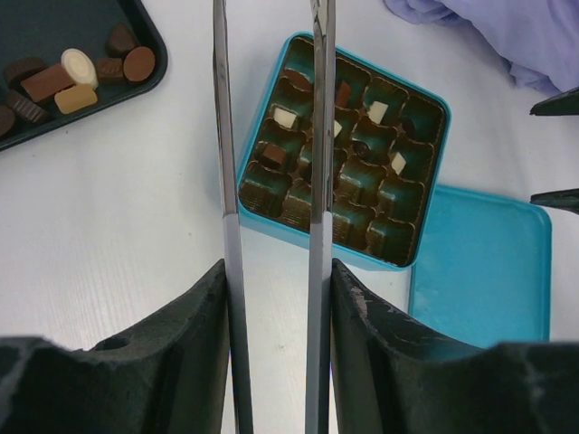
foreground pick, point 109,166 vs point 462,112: point 109,166
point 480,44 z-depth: 0.494 m
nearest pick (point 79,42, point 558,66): point 79,42
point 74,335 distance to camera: 0.325 m
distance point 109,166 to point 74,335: 0.149 m
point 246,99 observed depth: 0.395 m
